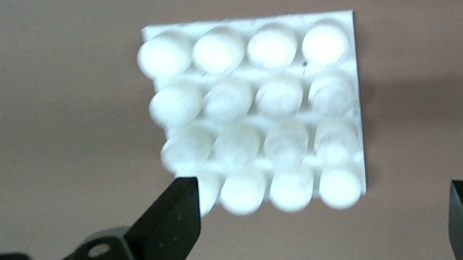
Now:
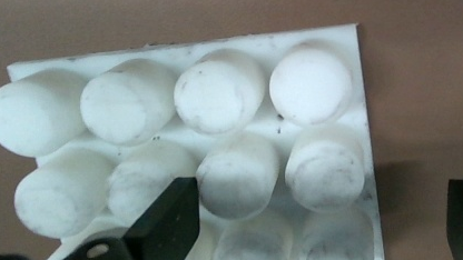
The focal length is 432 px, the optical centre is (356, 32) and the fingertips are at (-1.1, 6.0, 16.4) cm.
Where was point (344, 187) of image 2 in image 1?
[341, 104]
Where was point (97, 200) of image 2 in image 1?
[197, 109]
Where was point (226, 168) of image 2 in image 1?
[276, 90]
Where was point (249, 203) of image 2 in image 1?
[287, 111]
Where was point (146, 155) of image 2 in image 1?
[227, 83]
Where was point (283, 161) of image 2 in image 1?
[307, 88]
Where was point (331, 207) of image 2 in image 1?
[333, 115]
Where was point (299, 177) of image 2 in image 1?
[317, 97]
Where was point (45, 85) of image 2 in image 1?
[170, 40]
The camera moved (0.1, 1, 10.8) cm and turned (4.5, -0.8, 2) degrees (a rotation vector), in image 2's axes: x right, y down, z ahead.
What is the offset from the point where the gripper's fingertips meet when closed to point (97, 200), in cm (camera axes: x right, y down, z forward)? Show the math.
Match in image 1: (197, 109)
Lens distortion: small
Without the rotation = (197, 109) rotated by (-4.5, 0.8, -2) degrees = (204, 150)
Shift in x = 204 - 97 = 107 px
Pixels from centre = 204 - 356 = -152 px
Depth = (focal length × move right - pixels from centre × move ahead) / shift = (432 × 0.1 - (-152) × 10.8) / 107 = (43.2 - (-1641.6)) / 107 = 1684.8 / 107 = 15.7 cm
Right of the camera = (x - centre x) × depth / focal length = (97 - 356) × 15.7 / 432 = -9.4 cm
Down from the camera = (y - centre y) × depth / focal length = (200 - 32) × 15.7 / 432 = 6.1 cm
Offset = (right, down, depth) - fingertips = (-9.4, 6.1, 15.7) - (-1.1, 6.0, 16.4) = (-8.3, 0.1, -0.7) cm
Would closing now pinch that exact spot? no
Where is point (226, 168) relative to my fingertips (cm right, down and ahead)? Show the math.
Match in image 1: (276, 90)
Lens distortion: small
Without the rotation = (276, 90) rotated by (-4.5, 0.8, -2) degrees = (284, 127)
Shift in x = 284 - 226 = 58 px
Pixels from centre = 284 - 356 = -72 px
Depth = (focal length × move right - pixels from centre × move ahead) / shift = (432 × 0.1 - (-72) × 10.8) / 58 = (43.2 - (-777.6)) / 58 = 820.8 / 58 = 14.2 cm
Right of the camera = (x - centre x) × depth / focal length = (226 - 356) × 14.2 / 432 = -4.3 cm
Down from the camera = (y - centre y) × depth / focal length = (168 - 32) × 14.2 / 432 = 4.5 cm
Offset = (right, down, depth) - fingertips = (-4.3, 4.5, 14.2) - (-1.1, 6.0, 16.4) = (-3.2, -1.5, -2.2) cm
Would closing now pinch that exact spot? maybe
